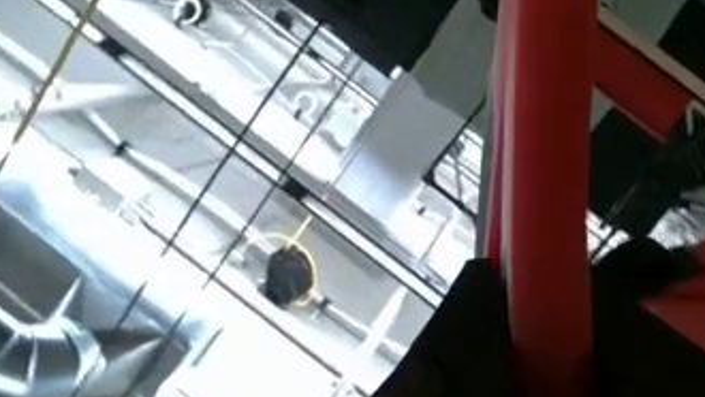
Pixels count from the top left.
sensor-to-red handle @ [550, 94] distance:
8 cm
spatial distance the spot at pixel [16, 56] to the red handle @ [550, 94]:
443 cm
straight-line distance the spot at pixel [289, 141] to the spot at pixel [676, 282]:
373 cm
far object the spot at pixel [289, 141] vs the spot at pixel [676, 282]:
The spot at pixel [289, 141]
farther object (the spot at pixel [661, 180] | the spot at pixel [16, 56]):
The spot at pixel [16, 56]
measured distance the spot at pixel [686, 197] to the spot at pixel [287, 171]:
205 cm
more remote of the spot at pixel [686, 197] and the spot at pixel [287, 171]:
The spot at pixel [287, 171]
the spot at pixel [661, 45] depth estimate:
244 cm
